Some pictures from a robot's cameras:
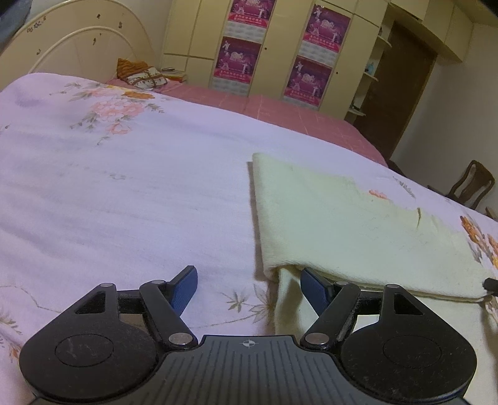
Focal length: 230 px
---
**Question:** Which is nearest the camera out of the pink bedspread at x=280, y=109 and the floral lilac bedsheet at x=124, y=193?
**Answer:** the floral lilac bedsheet

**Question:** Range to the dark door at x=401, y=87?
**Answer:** ~231.1 cm

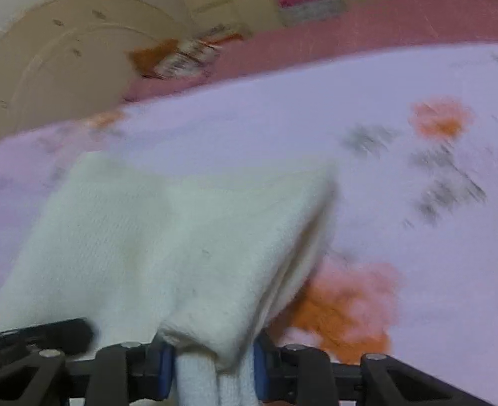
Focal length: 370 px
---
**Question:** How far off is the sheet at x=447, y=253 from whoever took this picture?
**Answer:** ~16.9 cm

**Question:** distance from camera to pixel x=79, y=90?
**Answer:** ~135.4 cm

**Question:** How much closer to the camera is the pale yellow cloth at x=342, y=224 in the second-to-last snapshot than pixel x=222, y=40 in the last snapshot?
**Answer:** 190.5 cm

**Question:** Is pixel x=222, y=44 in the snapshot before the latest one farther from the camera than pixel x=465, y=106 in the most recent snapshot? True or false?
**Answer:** true

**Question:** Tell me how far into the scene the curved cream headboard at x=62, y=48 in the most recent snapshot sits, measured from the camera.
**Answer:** ~128.8 cm

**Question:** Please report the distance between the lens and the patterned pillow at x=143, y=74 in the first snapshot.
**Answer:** ~126.9 cm

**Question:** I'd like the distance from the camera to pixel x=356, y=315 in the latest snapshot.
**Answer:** ~16.4 cm

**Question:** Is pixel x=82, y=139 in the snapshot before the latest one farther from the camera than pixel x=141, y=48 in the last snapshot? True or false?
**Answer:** false

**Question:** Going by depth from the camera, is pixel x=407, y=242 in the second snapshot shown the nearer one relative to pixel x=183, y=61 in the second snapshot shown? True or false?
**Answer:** true

